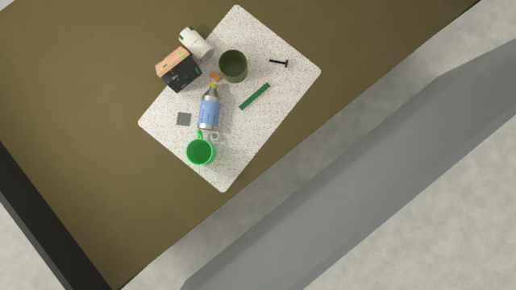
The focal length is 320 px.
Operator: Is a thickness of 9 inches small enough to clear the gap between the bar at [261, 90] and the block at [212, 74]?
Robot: no
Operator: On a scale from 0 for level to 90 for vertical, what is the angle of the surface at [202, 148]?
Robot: 1°
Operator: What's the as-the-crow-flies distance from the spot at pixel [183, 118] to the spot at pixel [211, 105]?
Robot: 5 inches
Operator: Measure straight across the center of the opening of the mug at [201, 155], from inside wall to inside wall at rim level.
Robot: 3 inches
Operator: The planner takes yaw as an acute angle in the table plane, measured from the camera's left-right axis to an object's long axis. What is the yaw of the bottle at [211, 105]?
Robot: 81°
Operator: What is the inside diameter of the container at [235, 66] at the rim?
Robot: 4 inches
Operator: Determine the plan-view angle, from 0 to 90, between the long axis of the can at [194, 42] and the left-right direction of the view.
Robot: 46°
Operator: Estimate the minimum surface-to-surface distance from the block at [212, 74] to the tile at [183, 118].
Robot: 6 inches
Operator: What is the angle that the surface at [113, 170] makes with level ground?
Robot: 0°
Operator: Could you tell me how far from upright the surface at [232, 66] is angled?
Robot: 90°
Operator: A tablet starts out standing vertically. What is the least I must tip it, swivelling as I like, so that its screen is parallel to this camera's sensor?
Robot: 87°
